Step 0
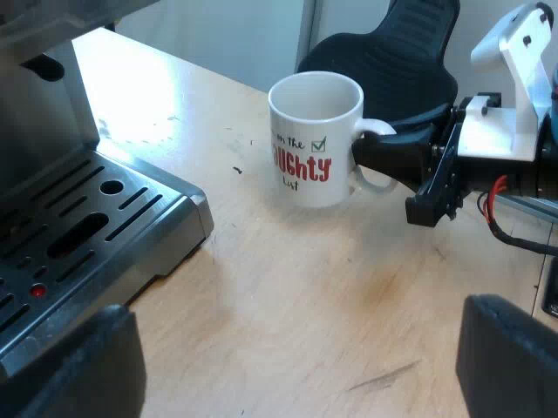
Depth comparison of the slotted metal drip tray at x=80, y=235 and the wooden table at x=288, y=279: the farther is the wooden table.
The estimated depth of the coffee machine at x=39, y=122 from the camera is 16.7 in.
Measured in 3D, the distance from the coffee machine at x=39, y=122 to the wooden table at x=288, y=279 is 9.6 in.
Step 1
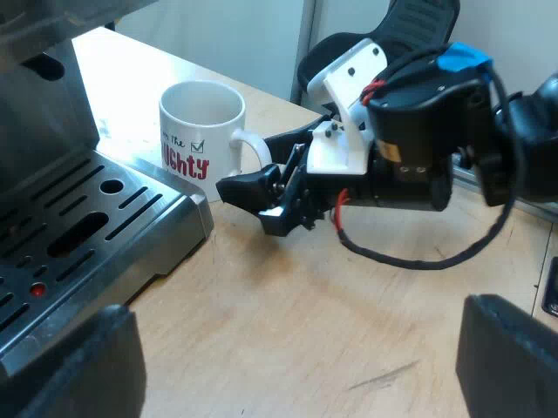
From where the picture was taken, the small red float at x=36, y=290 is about 14.5 in away.
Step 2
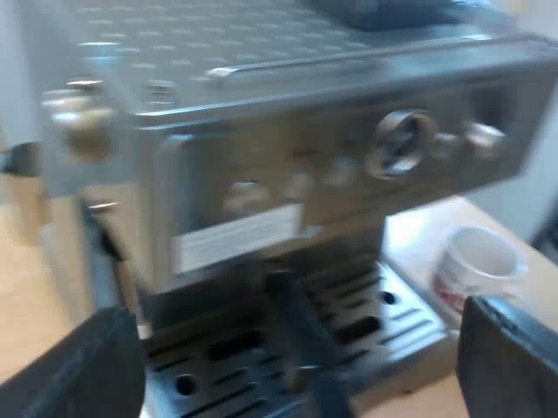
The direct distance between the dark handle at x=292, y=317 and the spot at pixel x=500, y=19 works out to 10.1 in.
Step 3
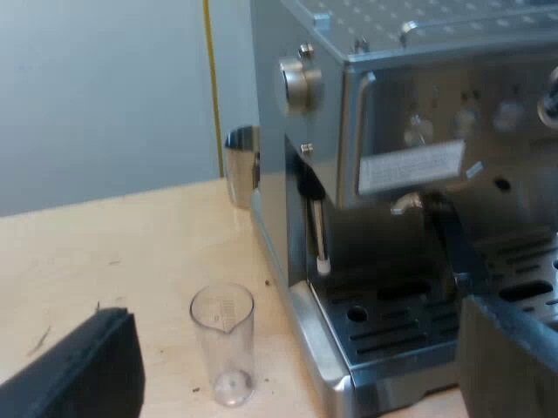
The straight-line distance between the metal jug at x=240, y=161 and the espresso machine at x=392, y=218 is 9.7 in.
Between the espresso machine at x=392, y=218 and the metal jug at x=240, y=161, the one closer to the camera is the espresso machine.
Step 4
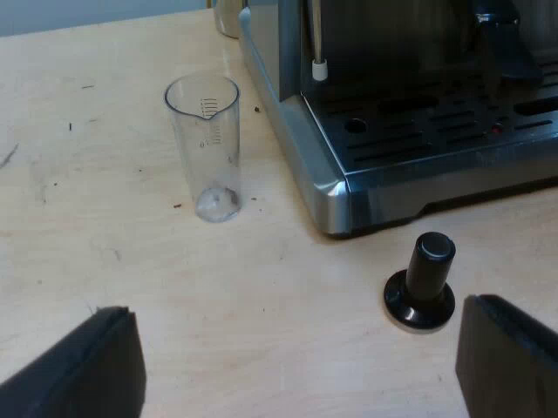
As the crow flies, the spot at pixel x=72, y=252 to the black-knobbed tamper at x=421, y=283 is 10.4 in.
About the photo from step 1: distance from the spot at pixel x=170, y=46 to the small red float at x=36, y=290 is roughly 52.1 in
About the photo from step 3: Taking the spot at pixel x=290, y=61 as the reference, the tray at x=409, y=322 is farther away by 4.7 in.
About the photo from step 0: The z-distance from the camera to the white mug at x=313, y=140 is 16.7 in.
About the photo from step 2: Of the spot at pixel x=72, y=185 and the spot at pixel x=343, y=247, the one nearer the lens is the spot at pixel x=72, y=185.
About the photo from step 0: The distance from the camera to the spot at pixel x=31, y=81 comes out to 15.7 in.
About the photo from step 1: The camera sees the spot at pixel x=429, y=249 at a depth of 20.8 in.
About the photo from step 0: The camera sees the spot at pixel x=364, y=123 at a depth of 17.0 in.
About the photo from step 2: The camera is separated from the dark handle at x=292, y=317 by 11.6 in.
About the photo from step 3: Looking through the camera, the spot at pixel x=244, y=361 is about 17.5 in away.
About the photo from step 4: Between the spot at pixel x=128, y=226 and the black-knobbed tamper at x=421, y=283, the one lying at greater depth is the spot at pixel x=128, y=226.
